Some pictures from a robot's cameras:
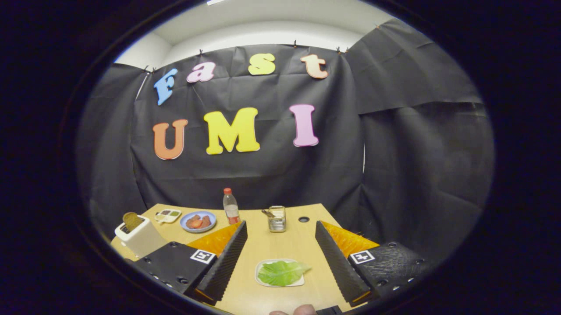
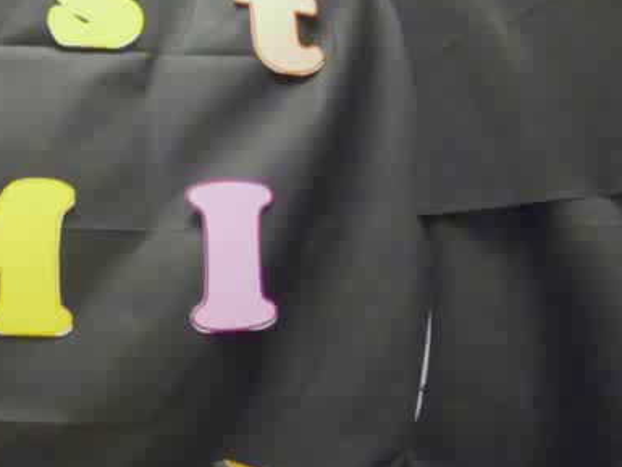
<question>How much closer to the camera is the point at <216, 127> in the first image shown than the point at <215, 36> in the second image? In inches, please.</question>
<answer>6.6</answer>
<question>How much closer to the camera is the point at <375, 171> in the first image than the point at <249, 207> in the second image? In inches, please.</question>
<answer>7.7</answer>
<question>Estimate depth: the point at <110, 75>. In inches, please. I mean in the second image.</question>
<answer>34.8</answer>
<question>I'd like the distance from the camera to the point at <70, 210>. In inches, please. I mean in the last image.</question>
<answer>32.6</answer>
